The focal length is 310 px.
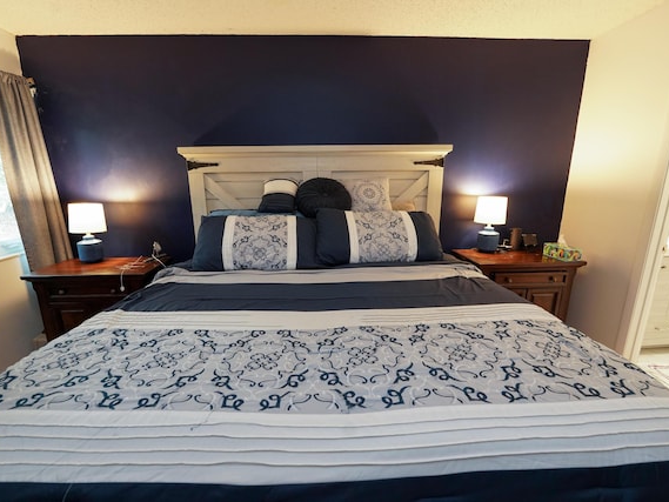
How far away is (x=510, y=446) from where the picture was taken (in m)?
0.68

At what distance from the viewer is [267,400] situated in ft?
2.58

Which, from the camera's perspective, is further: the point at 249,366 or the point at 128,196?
the point at 128,196

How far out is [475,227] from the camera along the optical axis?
8.95ft

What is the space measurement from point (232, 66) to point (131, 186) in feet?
3.97

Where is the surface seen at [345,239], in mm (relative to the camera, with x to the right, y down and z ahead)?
(60, -71, 1896)

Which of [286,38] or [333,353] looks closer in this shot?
[333,353]

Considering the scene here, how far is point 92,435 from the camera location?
0.67 m

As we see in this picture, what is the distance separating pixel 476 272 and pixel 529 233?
1242mm

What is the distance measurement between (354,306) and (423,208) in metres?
1.48

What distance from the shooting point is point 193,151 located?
2.26 m

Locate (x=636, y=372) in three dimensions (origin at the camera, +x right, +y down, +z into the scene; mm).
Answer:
(875, 352, 935)

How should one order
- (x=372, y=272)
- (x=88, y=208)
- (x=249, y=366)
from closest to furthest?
(x=249, y=366) → (x=372, y=272) → (x=88, y=208)

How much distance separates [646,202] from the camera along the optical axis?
210 cm

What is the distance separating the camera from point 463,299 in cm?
144

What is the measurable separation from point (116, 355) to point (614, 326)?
3038mm

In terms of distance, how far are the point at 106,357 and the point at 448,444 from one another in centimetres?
102

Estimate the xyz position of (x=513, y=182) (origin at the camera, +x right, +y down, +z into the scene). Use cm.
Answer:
(149, -57, 266)

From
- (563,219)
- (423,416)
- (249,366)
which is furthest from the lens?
(563,219)

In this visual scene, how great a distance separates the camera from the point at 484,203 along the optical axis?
242cm

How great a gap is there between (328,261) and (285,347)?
0.88 m

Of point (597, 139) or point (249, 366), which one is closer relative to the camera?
point (249, 366)

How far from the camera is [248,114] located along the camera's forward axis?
2.36 m
